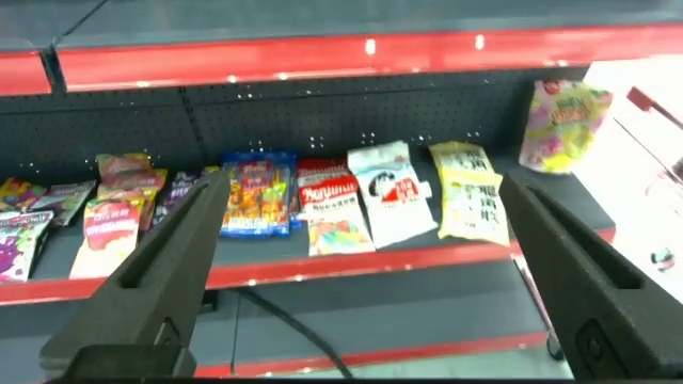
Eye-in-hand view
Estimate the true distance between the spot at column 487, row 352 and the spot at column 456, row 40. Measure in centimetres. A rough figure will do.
about 95 centimeters
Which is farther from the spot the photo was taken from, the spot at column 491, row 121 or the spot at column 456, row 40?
the spot at column 491, row 121
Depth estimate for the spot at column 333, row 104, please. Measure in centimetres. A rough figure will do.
about 76 centimeters
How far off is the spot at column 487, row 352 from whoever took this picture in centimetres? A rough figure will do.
about 103 centimeters
